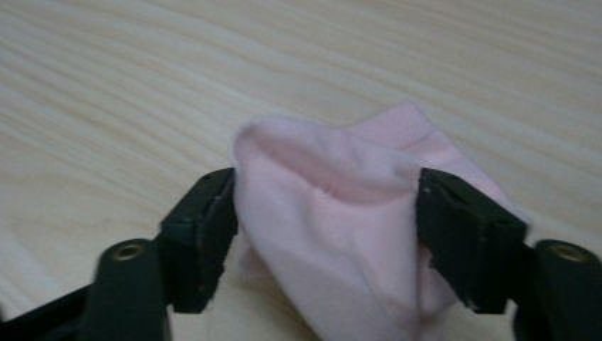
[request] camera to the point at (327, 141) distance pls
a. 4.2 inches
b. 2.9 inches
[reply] a
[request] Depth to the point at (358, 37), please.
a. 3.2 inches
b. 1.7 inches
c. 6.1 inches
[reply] c
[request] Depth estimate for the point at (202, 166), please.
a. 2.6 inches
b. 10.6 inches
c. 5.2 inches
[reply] c
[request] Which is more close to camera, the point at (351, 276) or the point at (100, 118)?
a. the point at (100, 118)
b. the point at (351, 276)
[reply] b
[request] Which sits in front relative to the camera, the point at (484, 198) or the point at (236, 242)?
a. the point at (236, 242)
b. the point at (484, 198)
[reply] b
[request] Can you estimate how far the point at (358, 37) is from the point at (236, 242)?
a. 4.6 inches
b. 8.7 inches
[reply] a
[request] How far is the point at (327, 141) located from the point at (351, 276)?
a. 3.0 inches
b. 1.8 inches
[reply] b
